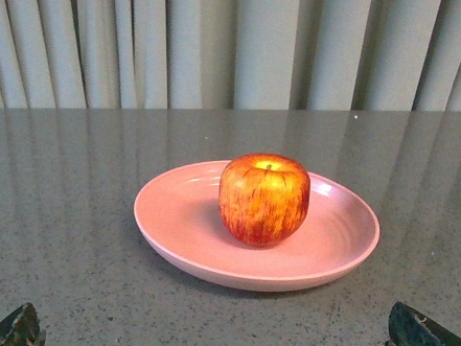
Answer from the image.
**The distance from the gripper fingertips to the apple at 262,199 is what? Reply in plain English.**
The straight-line distance between the gripper tips and the apple at 262,199 is 20.2 centimetres.

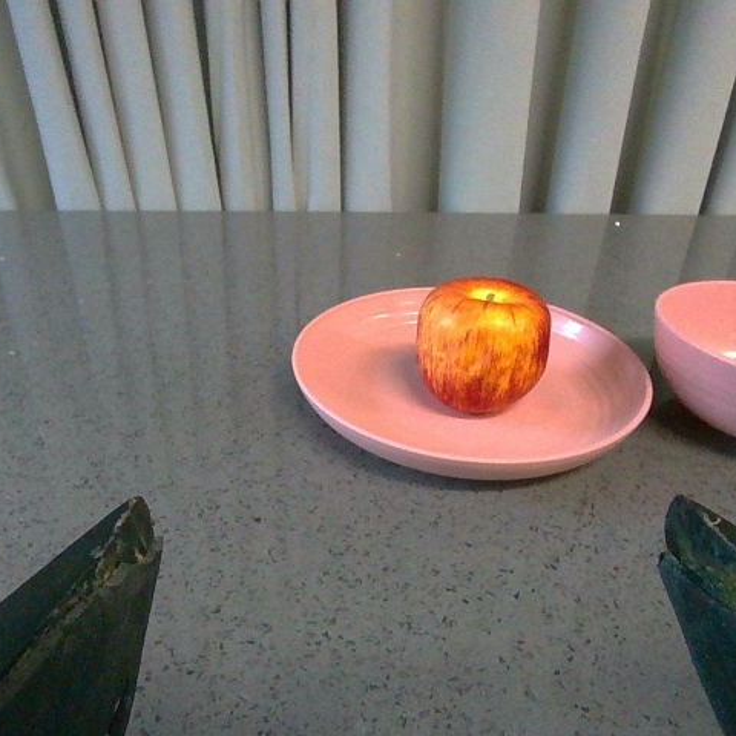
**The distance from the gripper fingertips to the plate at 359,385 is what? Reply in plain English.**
The straight-line distance between the gripper tips and the plate at 359,385 is 25.4 centimetres.

